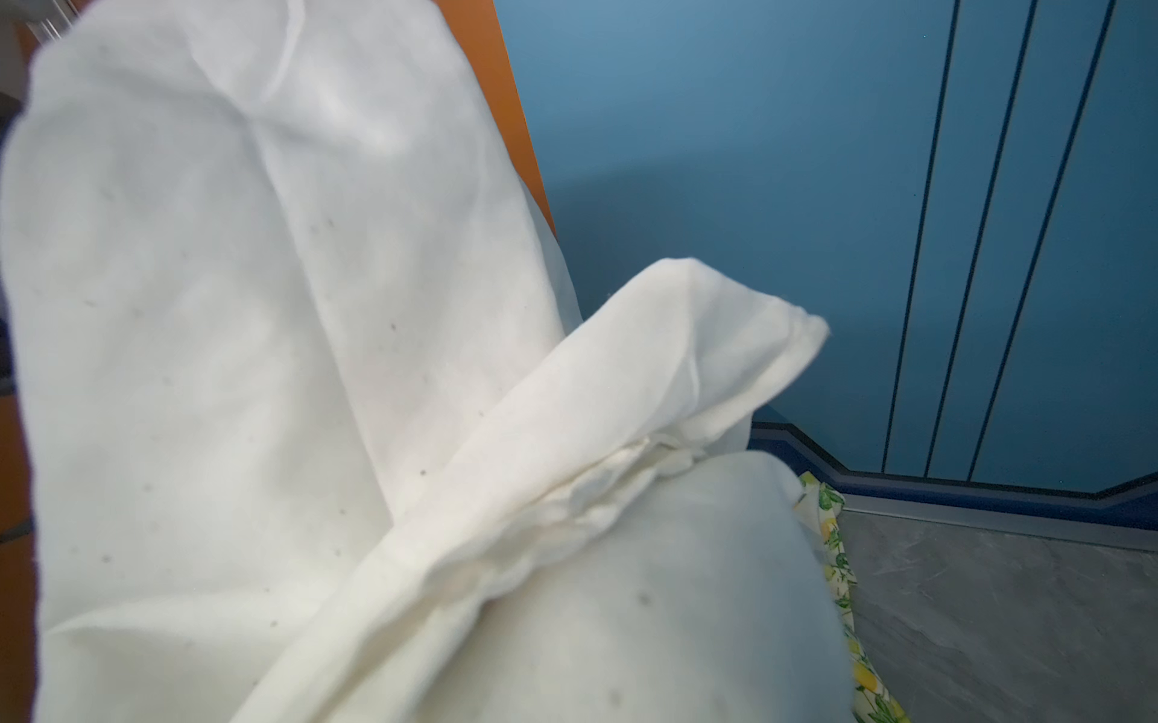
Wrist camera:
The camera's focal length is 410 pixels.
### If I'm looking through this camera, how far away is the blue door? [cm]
30.7 centimeters

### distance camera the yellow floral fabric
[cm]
43.2 centimeters

